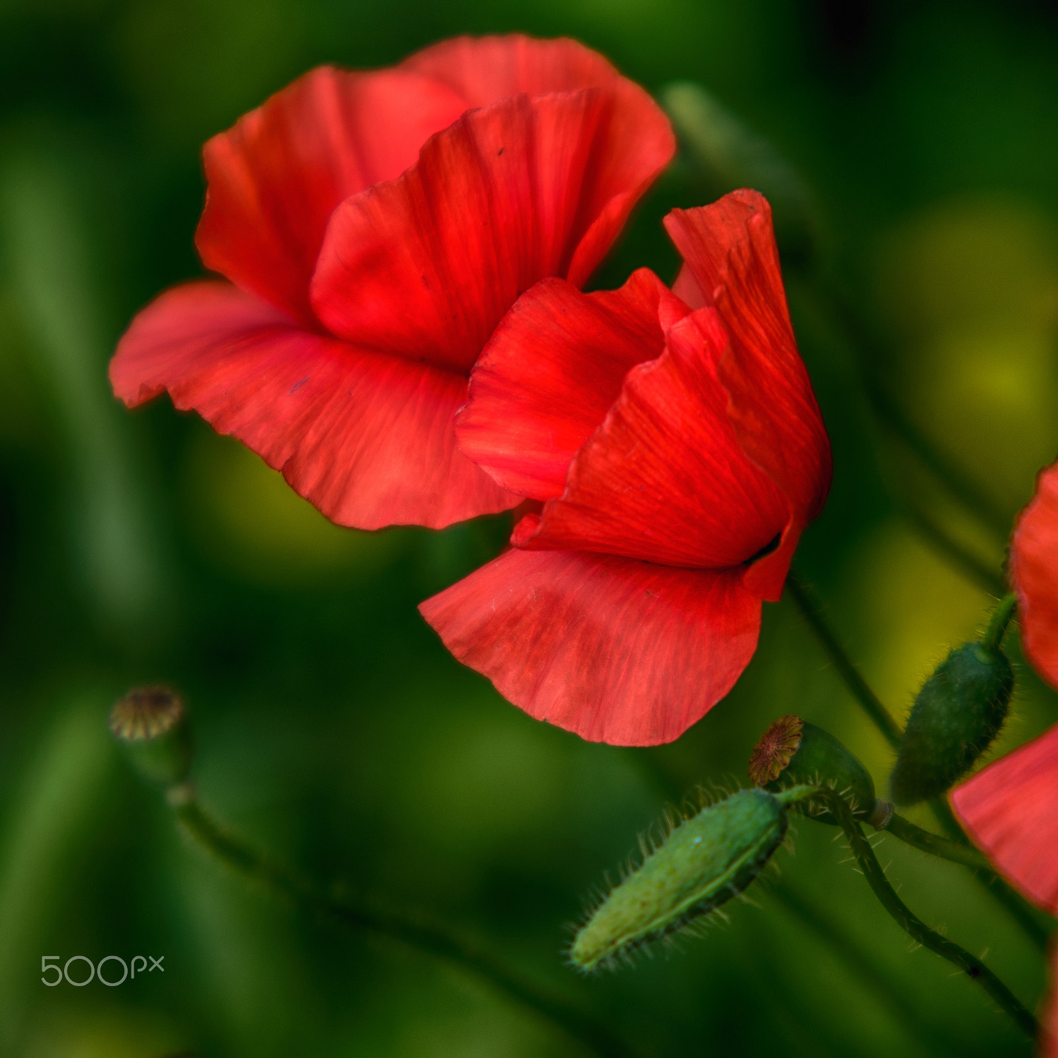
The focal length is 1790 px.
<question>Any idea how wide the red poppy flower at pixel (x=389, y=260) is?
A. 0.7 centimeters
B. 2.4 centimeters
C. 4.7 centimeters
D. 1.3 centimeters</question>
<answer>C. 4.7 centimeters</answer>
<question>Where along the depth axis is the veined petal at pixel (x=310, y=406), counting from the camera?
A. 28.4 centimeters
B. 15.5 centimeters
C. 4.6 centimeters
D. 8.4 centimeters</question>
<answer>B. 15.5 centimeters</answer>
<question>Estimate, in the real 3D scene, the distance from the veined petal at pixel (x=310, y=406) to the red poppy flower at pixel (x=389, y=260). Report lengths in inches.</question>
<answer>0.6 inches</answer>
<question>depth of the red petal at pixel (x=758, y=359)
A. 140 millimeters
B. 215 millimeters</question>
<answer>A. 140 millimeters</answer>
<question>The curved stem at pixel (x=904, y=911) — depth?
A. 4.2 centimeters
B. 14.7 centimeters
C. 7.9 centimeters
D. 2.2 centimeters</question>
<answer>B. 14.7 centimeters</answer>
